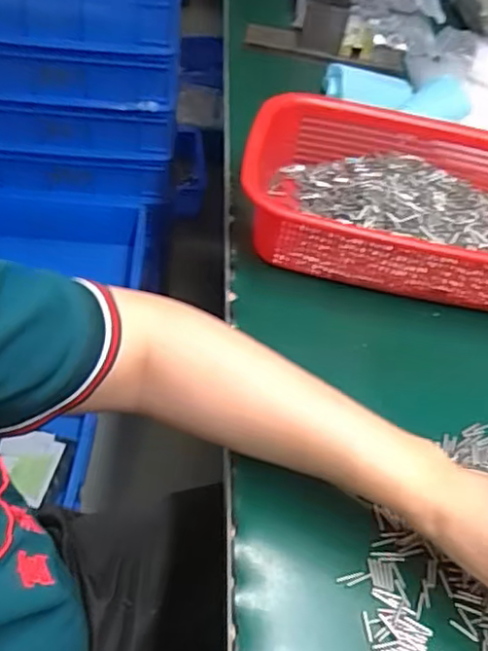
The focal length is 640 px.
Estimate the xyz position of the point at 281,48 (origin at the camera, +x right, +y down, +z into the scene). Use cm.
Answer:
(4.9, -37.2, 89.3)

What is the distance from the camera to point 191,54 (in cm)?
238.3

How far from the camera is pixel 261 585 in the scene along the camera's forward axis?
1.199 ft

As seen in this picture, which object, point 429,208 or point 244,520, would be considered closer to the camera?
point 244,520

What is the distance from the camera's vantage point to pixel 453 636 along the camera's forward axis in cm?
36.4

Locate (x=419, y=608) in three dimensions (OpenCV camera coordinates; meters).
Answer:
(0.105, 0.170, 0.373)

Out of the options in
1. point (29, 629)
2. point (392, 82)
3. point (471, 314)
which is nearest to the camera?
point (29, 629)

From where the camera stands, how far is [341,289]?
568mm

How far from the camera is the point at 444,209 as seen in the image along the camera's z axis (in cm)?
59.6

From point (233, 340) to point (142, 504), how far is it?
0.286 m

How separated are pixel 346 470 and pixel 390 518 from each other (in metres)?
0.077

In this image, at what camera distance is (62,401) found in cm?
34.2

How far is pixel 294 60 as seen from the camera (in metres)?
0.850

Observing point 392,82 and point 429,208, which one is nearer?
point 429,208

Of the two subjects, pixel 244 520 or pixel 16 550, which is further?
pixel 244 520

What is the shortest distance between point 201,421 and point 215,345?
0.047 metres

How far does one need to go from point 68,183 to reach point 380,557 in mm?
1079

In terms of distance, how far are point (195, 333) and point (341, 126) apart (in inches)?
14.31

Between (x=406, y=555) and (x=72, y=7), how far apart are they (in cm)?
101.4

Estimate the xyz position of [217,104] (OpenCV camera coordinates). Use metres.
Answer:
(-0.084, -0.661, 1.979)

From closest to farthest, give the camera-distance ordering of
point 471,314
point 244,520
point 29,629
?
1. point 29,629
2. point 244,520
3. point 471,314

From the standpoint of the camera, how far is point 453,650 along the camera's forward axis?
14.08 inches

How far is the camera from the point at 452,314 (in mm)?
565
